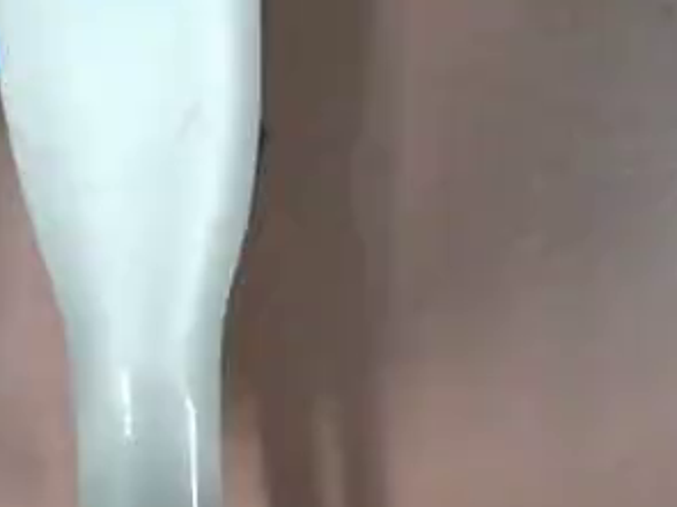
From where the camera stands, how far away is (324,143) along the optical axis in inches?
7.29

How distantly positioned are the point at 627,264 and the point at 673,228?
0.01 m

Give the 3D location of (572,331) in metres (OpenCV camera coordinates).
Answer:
(0.052, 0.018, 0.209)

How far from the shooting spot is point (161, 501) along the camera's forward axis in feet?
0.39

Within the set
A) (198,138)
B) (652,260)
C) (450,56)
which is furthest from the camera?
(652,260)

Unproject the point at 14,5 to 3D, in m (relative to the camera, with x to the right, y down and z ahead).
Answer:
(-0.041, -0.031, 0.111)

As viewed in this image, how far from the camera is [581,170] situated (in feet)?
0.65

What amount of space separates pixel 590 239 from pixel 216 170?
0.364 feet

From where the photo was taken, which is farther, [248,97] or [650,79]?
[650,79]

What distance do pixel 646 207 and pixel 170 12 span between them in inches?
5.02

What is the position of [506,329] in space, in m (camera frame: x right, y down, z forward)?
(0.037, 0.017, 0.205)

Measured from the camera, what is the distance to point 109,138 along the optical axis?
0.367 feet

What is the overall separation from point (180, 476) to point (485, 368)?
0.340 feet

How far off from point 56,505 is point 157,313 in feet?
0.34

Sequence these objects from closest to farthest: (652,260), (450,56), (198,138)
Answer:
(198,138), (450,56), (652,260)

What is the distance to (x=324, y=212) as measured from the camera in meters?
0.19

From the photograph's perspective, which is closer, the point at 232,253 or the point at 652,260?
the point at 232,253

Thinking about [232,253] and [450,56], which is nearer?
[232,253]

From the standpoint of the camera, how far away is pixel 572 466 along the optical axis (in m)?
0.22

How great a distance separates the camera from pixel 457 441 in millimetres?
211

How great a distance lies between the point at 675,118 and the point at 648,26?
2.0 cm

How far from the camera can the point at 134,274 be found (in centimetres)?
11.5

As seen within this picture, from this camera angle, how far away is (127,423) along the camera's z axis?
117mm
